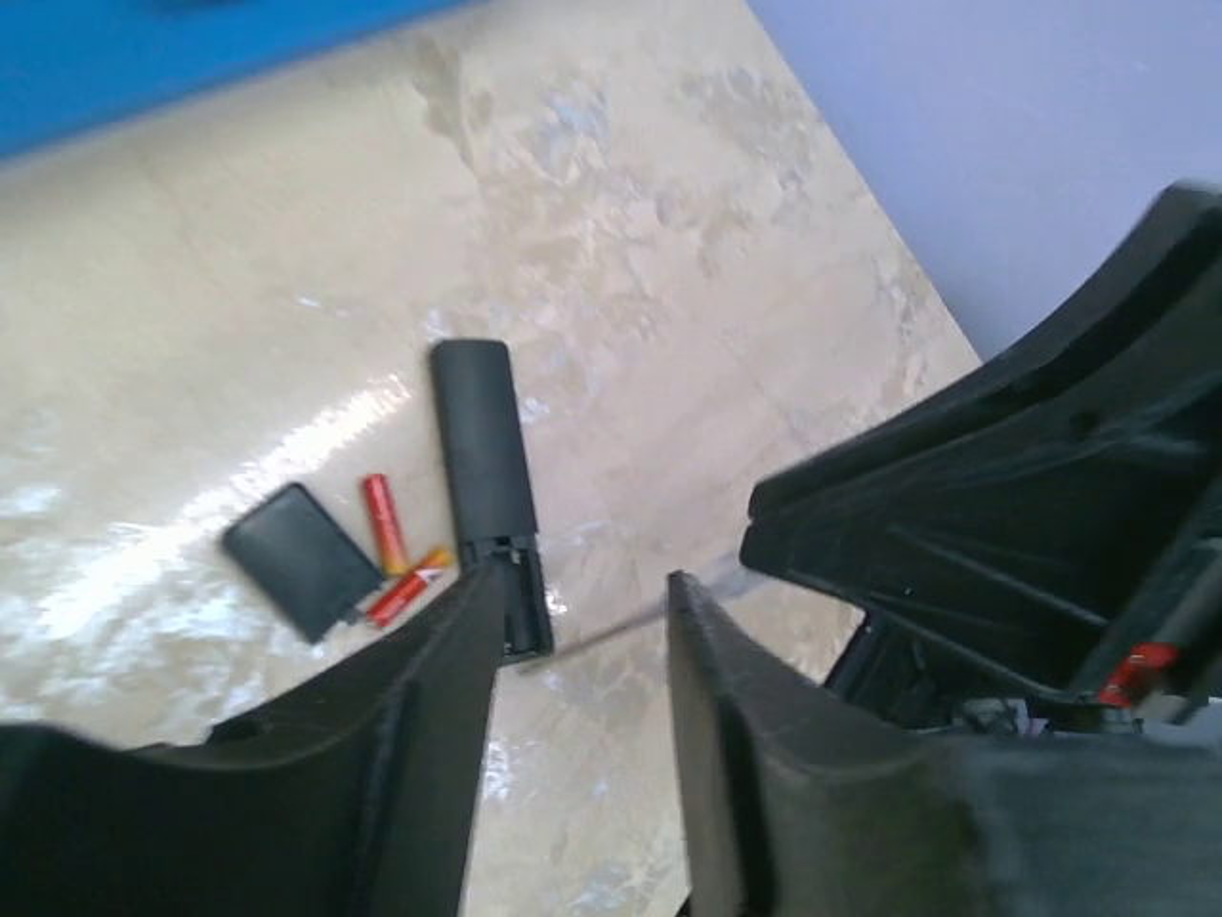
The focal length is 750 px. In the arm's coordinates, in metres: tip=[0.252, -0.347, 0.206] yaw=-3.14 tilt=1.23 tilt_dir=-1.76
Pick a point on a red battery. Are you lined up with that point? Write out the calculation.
Red battery: pixel (392, 553)
Going straight down, the gripper lands at: (376, 657)
Gap right in the picture: about 0.001 m
Gap up in the picture: about 0.042 m
Picture right, in the arm's axes = (cos(yaw), sin(yaw)) = (cos(-3.14), sin(-3.14)) = (-1.000, -0.002)
Picture up, in the arm's axes = (-sin(yaw), cos(yaw)) = (0.002, -1.000)
Move = gap right * picture right + gap up * picture up = 0.001 * (-1.000, -0.002) + 0.042 * (0.002, -1.000) = (-0.001, -0.042) m
Target = tip + move = (0.252, -0.347) + (-0.001, -0.042) = (0.251, -0.389) m
Distance to move = sqrt((-0.001)^2 + (-0.042)^2) = 0.042 m
Lined up (within 0.02 m)? 0.042 >= 0.02, so no
